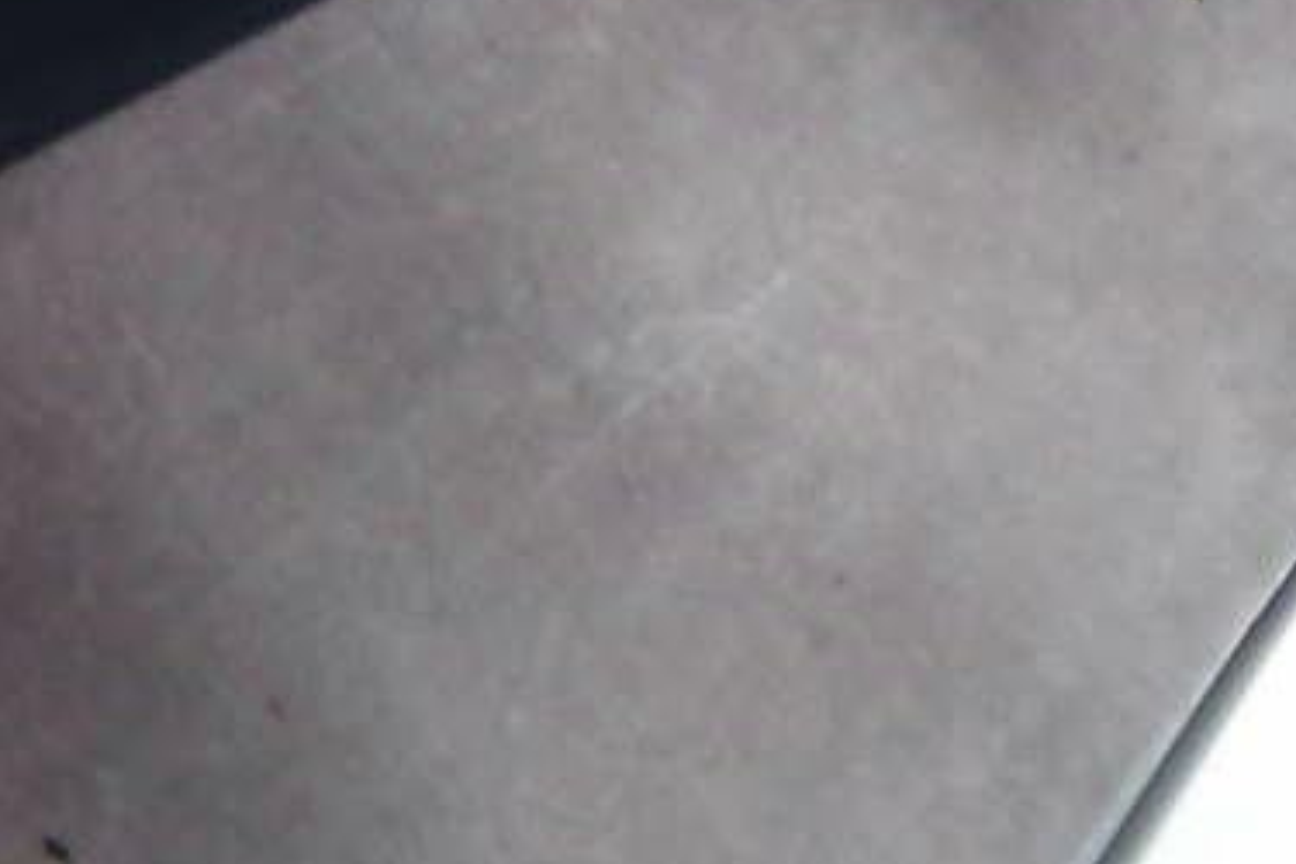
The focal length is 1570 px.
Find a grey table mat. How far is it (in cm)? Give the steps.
Position in the image: (748, 475)
Endpoints: (108, 121), (1112, 809)
Apparent span = √((1112 − 108)² + (809 − 121)²) = 1217 px
Physical span ≈ 26.0 cm
Depth = focal length × physical span / apparent span = 1570 × 26.0 / 1217 = 33.5 cm
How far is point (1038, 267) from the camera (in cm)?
41.2
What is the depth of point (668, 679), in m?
0.329
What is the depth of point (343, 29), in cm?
34.3
